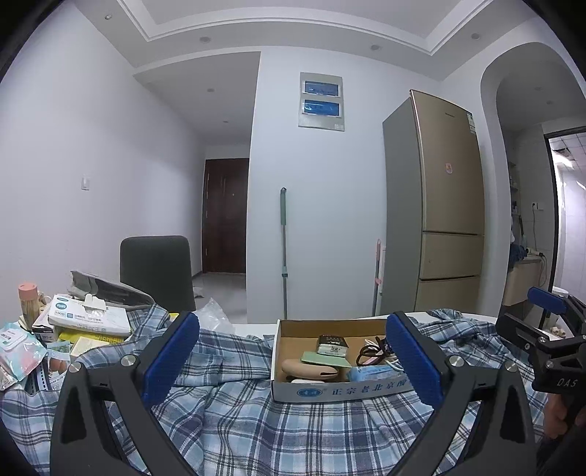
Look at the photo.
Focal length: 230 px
Which of these is closer to the viewer: the shallow cardboard box @ (340,388) or the gold fridge @ (447,220)? Reply in plain English.
The shallow cardboard box is closest.
Estimate how far from the lens the point at (236,157) is. Reply in plain English.
Looks like 391.0 cm.
Distance from camera to the point at (276,140) minus distance to the blue-and-white plaid shirt @ (256,414): what is it? Reply in plain English.
Approximately 118.5 cm.
Find the distance between the point at (331,305) and the shallow cardboard box @ (340,388). Reply in plain English.
About 129.9 cm, straight-line.
